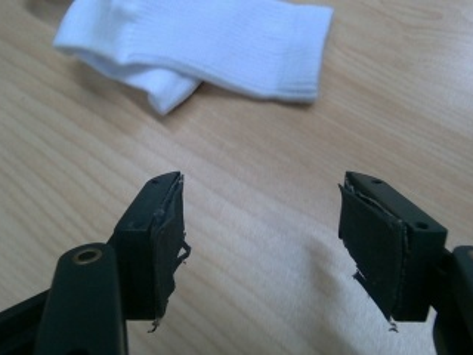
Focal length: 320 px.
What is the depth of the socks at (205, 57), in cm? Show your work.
Physical size ≈ 13.5 cm
Edges: (77, 57), (321, 57)
Size in pixels = 321 − 77 = 244 px
Distance = focal length × physical size / size in pixels = 320 × 13.5 / 244 = 17.7 cm
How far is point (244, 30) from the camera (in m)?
0.191
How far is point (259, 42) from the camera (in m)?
0.186
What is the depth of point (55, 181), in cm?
16.1
